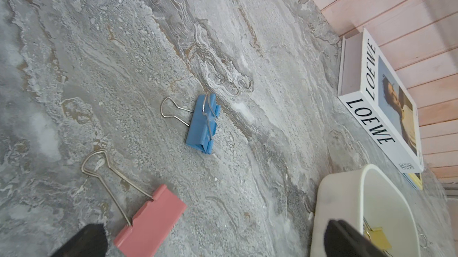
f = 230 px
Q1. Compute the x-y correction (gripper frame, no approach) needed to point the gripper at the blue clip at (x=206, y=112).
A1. left: 0.9 centimetres, down: 2.4 centimetres

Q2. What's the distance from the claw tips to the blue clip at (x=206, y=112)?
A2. about 13.3 centimetres

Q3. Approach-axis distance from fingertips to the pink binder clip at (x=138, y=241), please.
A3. about 4.2 centimetres

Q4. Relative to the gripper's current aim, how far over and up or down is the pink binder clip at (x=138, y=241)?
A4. left: 5.4 centimetres, down: 7.1 centimetres

